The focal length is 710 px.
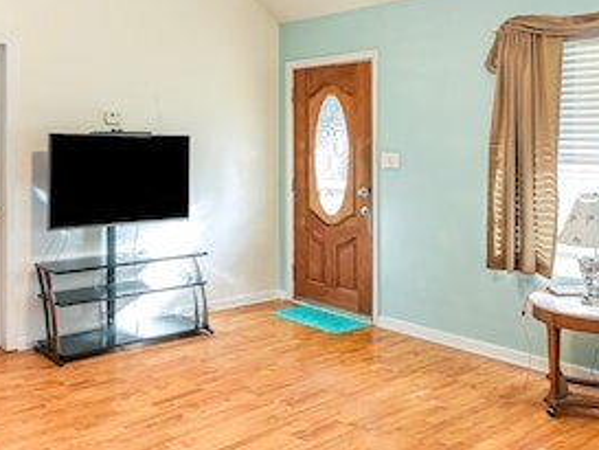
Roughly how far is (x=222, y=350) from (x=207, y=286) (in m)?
1.06

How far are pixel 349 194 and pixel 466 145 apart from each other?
3.84 feet

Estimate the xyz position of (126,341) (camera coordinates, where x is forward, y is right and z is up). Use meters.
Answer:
(4.95, -1.22, -0.81)

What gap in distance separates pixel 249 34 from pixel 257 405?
330 cm

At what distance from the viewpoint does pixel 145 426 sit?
3598 millimetres

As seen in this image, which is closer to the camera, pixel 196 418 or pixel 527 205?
pixel 196 418

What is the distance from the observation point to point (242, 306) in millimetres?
6065

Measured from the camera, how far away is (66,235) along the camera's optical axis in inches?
194

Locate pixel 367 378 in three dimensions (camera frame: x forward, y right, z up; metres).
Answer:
(4.37, 0.40, -0.92)

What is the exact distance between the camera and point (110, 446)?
3.36 meters

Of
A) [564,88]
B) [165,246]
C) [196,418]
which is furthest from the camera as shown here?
[165,246]

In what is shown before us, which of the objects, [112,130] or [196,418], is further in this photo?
[112,130]

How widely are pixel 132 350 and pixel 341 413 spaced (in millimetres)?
1706

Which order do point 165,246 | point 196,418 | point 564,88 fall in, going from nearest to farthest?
point 196,418
point 564,88
point 165,246

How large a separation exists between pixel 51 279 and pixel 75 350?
0.53 metres

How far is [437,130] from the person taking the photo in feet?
16.5

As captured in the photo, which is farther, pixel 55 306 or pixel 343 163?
pixel 343 163

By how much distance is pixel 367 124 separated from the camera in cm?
554

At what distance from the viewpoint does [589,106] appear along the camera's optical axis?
430 cm

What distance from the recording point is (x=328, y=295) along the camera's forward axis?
5991 millimetres

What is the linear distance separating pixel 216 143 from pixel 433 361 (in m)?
2.42

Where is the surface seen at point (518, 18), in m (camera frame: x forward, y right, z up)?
(4.43, 1.33, 1.27)

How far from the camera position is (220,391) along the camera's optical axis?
4.10 m
